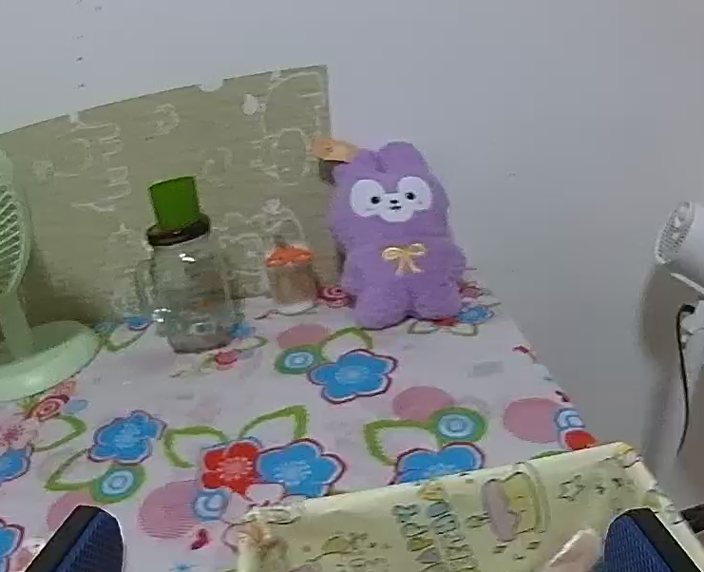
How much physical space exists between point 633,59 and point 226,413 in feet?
2.21

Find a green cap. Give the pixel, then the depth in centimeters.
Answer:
[174,203], 58.4 centimeters

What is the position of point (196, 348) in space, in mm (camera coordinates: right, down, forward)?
(-172, 67, 628)

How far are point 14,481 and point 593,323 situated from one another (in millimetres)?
779

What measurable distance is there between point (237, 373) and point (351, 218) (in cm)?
21.0

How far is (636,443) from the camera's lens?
925 millimetres

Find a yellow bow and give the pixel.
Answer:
[397,257]

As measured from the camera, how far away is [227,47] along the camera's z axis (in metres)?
0.65

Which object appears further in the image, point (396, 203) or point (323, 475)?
point (396, 203)

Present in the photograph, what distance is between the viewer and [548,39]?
2.207ft

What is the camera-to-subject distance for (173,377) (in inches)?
23.04

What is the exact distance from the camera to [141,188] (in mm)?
701

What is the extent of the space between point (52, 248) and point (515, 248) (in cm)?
62.3

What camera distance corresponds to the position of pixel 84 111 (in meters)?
0.66

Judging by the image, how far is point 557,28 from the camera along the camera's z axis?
66.8 cm

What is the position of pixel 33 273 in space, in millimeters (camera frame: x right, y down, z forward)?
(-436, -27, 721)

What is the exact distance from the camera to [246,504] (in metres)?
0.40

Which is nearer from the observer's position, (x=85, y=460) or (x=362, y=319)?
(x=85, y=460)

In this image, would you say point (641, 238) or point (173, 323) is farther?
point (641, 238)
